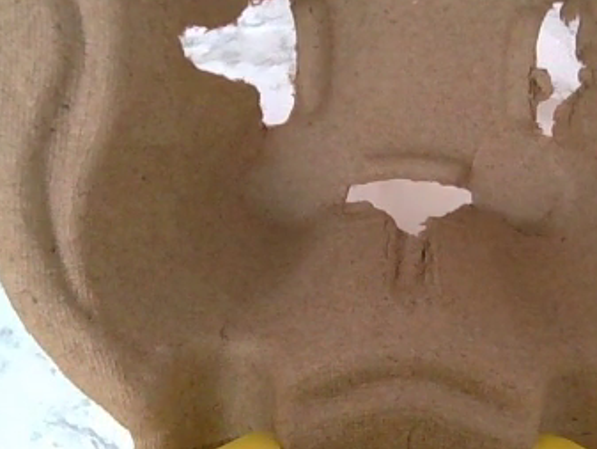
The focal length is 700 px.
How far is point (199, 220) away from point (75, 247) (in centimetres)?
2.2

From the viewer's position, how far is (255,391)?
0.102 m

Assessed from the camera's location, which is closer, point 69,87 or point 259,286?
point 69,87

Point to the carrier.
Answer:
(415, 133)

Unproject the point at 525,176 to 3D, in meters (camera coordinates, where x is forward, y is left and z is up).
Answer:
(0.116, -0.039, 0.008)

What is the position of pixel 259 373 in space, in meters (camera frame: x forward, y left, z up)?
(0.100, 0.005, -0.021)

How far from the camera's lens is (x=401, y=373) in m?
0.088

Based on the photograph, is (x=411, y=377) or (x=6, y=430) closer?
(x=411, y=377)

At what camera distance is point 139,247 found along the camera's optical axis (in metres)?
0.099

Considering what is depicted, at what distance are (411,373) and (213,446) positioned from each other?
1.32 inches

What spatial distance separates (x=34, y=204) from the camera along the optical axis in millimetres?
90

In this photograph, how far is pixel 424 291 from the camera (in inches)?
3.94

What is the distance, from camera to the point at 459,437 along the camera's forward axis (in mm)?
85

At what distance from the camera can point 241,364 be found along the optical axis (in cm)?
10.2

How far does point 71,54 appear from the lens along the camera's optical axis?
8.7cm

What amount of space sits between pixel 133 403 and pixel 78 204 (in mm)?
28

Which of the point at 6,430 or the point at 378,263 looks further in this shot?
the point at 6,430
